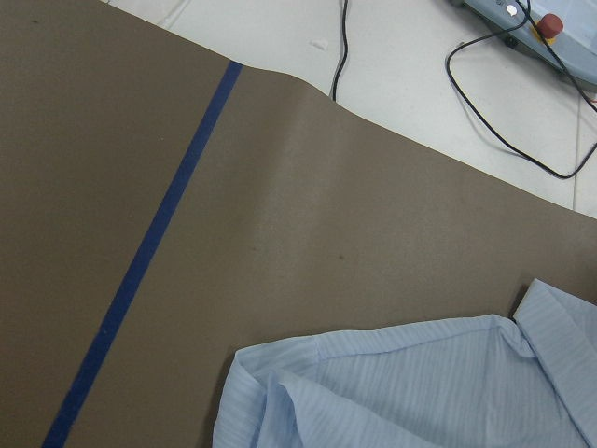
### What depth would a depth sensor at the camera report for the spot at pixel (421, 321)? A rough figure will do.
~0.30 meters

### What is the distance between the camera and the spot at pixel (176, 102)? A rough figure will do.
~0.31 meters

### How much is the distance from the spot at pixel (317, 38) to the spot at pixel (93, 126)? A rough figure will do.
~0.30 meters

